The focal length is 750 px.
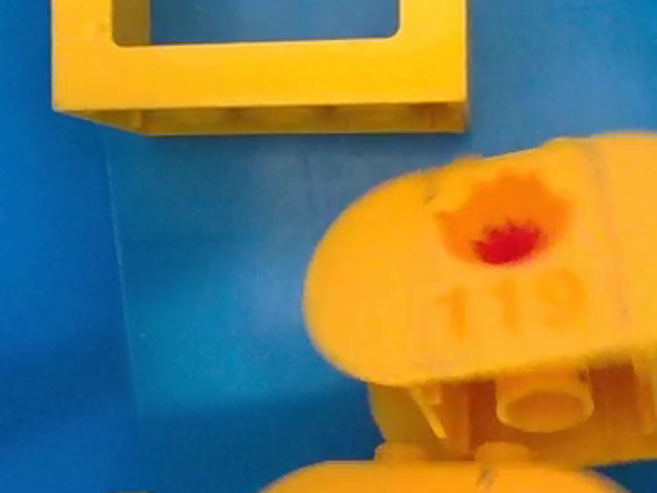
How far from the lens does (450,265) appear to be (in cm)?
10.1

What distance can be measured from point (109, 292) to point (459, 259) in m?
0.08

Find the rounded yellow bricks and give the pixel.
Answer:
(574, 261)

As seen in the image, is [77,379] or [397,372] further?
[77,379]

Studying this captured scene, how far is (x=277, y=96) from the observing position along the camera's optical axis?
112 millimetres

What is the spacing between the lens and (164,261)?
0.15m

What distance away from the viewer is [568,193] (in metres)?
0.10

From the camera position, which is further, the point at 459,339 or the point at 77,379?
the point at 77,379

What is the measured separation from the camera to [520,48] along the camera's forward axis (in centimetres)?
13.5

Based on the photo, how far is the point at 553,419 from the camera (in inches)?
3.89

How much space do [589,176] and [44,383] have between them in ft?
0.31

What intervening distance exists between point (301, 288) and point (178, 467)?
0.04 meters

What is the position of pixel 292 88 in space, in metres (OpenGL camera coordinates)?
(-0.005, 0.024, -0.112)

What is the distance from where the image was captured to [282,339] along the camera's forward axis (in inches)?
5.64

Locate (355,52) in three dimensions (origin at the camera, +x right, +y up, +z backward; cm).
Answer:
(0.4, 2.9, -11.0)

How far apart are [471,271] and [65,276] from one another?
76mm

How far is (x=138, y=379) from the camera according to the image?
151 millimetres
